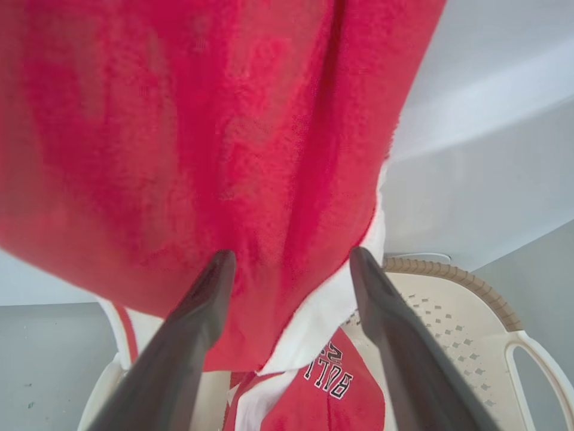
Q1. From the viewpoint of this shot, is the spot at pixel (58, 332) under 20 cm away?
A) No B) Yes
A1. A)

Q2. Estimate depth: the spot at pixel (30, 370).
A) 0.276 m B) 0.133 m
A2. A)

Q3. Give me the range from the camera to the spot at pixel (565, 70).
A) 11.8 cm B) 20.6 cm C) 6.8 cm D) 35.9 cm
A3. A)

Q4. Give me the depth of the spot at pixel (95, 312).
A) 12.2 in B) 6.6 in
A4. A)

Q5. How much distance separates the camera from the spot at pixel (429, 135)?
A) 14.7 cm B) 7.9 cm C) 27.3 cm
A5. A)

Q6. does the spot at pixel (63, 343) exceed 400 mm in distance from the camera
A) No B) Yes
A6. A)

